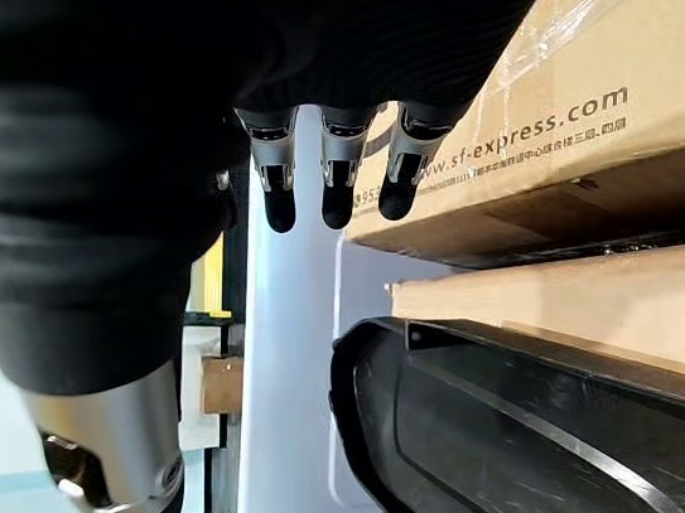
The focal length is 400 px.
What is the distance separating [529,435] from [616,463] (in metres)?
0.036

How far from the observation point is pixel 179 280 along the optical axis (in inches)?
2.35

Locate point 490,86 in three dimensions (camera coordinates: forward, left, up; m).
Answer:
(0.196, -0.067, 0.078)

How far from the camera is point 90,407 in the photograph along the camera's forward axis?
5.7 centimetres

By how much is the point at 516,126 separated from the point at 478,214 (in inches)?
1.70

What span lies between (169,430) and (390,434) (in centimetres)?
22.3

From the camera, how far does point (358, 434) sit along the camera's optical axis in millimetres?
289

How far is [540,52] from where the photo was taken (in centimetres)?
17.6

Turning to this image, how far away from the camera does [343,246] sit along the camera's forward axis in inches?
12.92

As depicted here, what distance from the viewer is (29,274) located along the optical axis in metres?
0.047

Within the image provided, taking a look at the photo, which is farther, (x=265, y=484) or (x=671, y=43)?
(x=265, y=484)

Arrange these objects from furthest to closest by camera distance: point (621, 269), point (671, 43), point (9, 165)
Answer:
point (621, 269)
point (671, 43)
point (9, 165)

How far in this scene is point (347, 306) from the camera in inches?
12.92

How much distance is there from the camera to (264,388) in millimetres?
309

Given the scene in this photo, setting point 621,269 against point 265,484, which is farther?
point 265,484

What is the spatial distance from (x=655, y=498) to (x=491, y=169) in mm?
137

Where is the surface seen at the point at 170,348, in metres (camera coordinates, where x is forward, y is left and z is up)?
(0.063, 0.028, -0.015)
